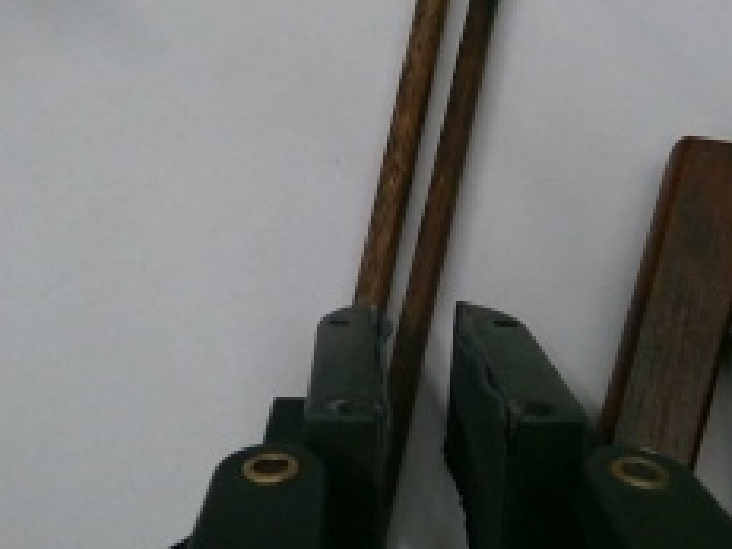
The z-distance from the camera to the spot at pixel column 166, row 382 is 12.4 cm.
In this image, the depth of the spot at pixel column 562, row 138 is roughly 13.8 cm.
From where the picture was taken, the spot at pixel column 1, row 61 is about 16.6 cm away.
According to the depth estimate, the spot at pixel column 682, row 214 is 11.7 cm from the camera.
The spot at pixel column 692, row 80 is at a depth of 14.0 cm.
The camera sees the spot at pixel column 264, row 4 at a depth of 16.3 cm.
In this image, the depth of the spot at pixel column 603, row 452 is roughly 7.0 cm.
